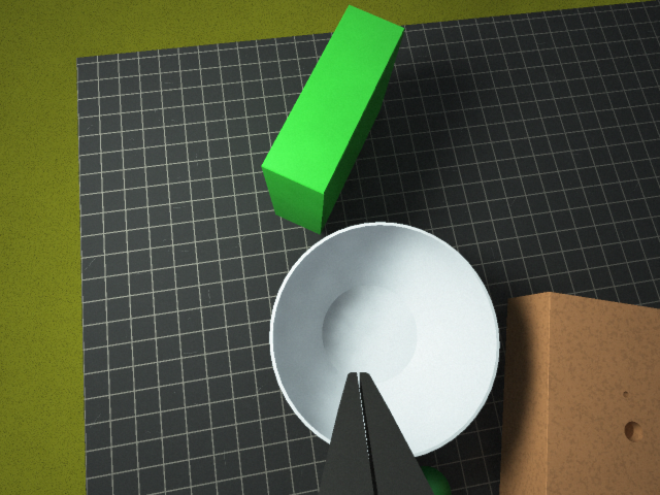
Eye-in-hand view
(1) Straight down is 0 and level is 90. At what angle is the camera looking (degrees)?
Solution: 13
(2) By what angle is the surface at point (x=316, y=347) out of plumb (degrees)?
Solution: 46
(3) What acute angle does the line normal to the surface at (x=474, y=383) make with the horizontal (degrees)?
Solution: 10
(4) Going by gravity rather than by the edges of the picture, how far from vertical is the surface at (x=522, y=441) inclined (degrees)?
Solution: 0
